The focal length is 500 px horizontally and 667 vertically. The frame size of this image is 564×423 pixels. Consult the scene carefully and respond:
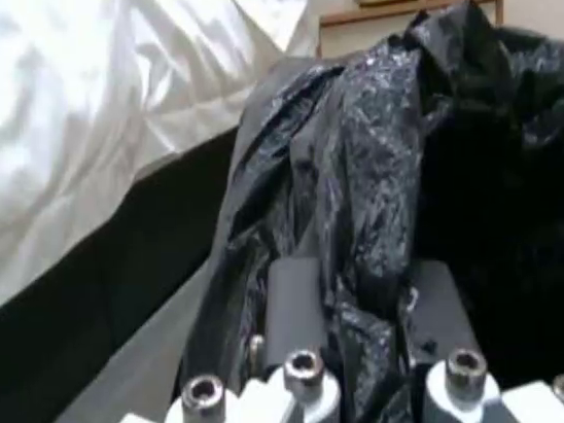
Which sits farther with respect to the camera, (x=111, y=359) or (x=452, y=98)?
(x=111, y=359)

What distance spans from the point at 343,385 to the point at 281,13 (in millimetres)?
798

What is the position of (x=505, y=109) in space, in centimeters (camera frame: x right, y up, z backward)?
(7.0, 2.4, -15.5)

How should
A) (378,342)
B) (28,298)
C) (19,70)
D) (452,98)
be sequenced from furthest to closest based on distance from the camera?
(28,298), (19,70), (452,98), (378,342)

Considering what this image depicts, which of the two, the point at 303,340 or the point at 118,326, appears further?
the point at 118,326

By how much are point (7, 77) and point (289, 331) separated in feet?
1.245

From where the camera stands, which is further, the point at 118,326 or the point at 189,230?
the point at 189,230

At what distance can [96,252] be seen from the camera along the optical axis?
1.867 ft

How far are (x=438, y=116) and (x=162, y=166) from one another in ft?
1.895

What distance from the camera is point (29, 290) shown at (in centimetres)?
47.4

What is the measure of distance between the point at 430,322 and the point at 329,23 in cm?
105.3

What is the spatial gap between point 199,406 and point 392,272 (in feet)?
0.153

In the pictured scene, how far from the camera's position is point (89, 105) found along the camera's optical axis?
0.470m

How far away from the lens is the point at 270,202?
5.88 inches

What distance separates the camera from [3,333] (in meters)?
0.440

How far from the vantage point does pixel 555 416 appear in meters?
0.073

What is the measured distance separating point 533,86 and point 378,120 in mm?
65

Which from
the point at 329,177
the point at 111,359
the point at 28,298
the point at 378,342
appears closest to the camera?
the point at 378,342

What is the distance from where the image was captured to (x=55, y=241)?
1.432 ft

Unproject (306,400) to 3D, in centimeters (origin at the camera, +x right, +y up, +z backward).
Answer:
(0.5, -2.6, -9.1)

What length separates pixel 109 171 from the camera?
503 mm

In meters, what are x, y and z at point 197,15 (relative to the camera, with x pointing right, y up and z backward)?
(-0.115, 0.199, -0.702)

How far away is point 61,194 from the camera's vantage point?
44.0 centimetres
